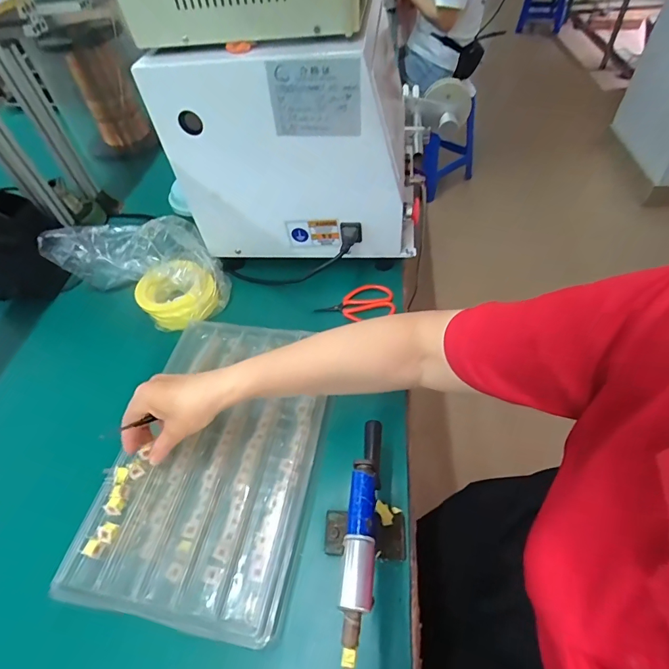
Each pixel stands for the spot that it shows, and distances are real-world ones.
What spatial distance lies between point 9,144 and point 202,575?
66.7cm

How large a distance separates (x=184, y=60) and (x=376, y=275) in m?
0.361

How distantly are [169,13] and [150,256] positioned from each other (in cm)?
29.8

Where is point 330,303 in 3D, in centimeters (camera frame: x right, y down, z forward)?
(-0.6, -5.1, 66.1)

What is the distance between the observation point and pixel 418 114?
804mm

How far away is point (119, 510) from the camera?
1.317 ft

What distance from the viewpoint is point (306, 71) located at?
41.5cm

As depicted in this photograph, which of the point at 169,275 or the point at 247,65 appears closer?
the point at 247,65

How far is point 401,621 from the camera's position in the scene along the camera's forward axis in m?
0.374

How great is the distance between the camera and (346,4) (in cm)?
38.1

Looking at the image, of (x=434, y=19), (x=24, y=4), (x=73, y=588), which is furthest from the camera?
(x=434, y=19)

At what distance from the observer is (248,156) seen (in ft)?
1.651

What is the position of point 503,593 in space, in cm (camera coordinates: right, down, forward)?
(19.3, 29.6, 45.9)

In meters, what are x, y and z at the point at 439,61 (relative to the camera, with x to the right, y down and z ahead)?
(0.383, -0.998, 1.467)

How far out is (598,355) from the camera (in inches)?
10.09

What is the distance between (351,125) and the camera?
45.5 centimetres

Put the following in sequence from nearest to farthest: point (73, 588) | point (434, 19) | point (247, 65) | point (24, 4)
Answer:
1. point (73, 588)
2. point (247, 65)
3. point (24, 4)
4. point (434, 19)

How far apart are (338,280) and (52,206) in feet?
1.649

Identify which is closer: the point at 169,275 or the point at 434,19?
the point at 169,275

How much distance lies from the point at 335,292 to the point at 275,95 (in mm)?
292

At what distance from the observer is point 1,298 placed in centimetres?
66.2

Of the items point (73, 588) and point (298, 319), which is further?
point (298, 319)

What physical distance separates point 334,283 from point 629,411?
45.5 cm
